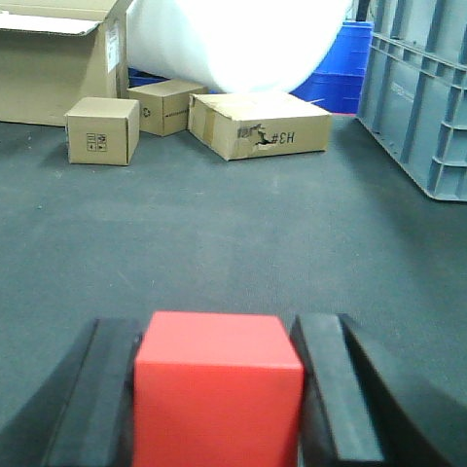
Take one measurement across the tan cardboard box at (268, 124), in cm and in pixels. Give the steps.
Actual size ≈ 31.7 cm
Edge pixels: (189, 128), (331, 122)
Size in the image = sqrt((331 - 189)^2 + (128 - 122)^2) = 142 px
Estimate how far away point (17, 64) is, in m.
1.075
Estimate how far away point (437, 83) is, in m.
0.832
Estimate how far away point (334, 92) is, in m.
1.585
